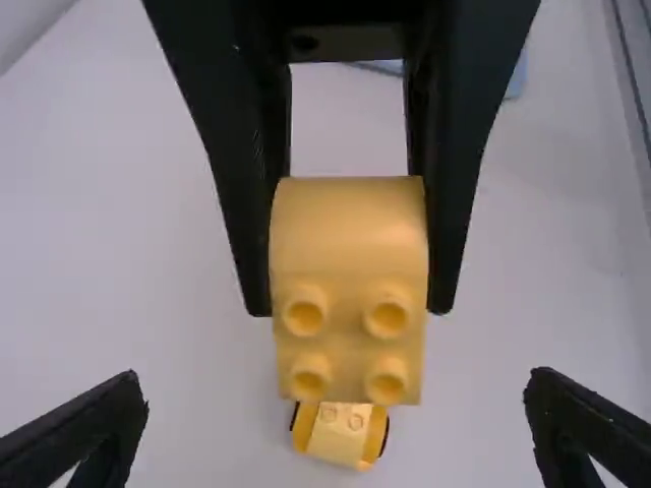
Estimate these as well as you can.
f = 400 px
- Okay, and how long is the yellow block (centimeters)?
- 4.8 centimetres
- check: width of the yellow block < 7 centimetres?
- yes
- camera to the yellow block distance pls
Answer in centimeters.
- 7.6 centimetres
